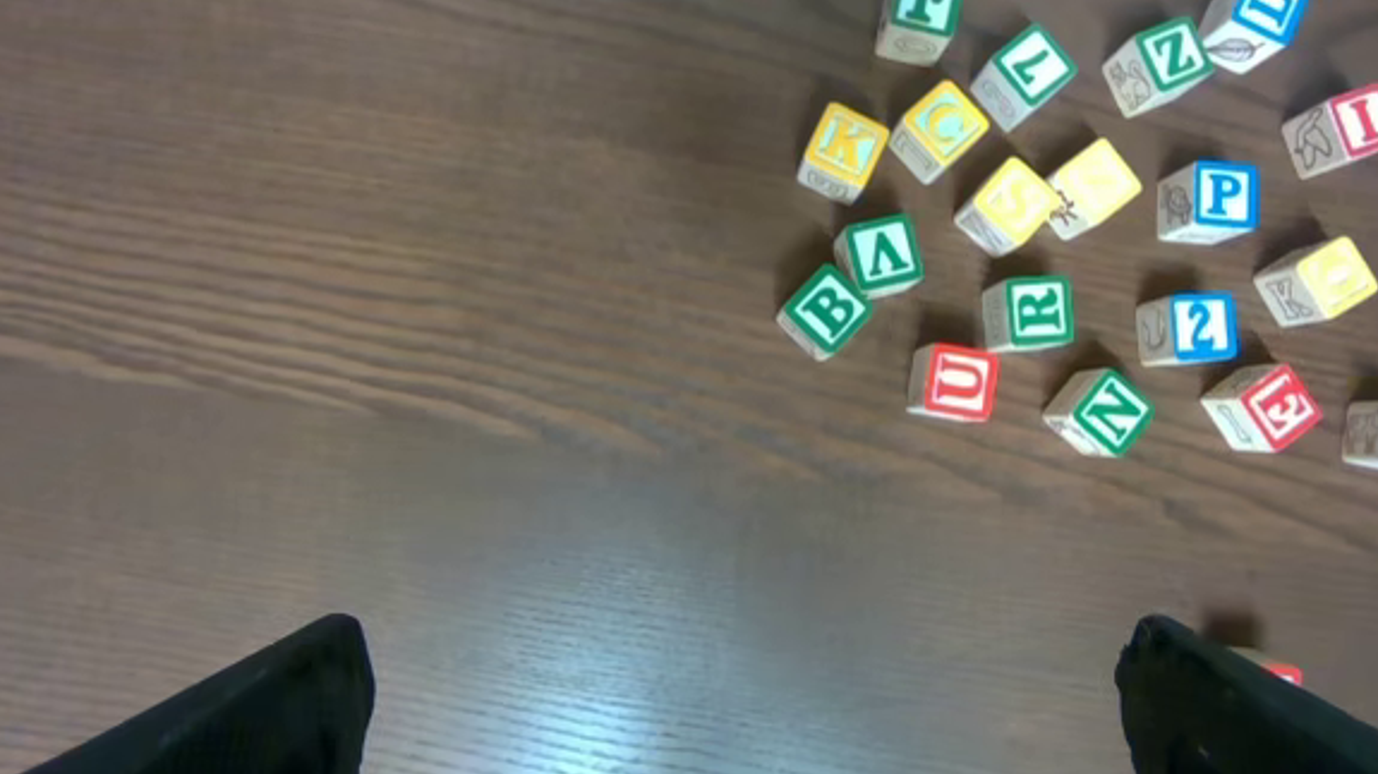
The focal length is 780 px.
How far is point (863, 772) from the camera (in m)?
0.359
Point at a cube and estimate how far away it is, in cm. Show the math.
Position in the image: (1316, 281)
Edge pixels: (1301, 252), (1333, 316)
Apparent span = sqrt((1333 - 1301)**2 + (316 - 252)**2) = 72 px
True span ~ 3.3 cm
Distance = focal length * true span / apparent span = 780 * 3.3 / 72 = 35.8 cm
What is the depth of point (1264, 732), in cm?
7.1
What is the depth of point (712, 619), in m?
0.360
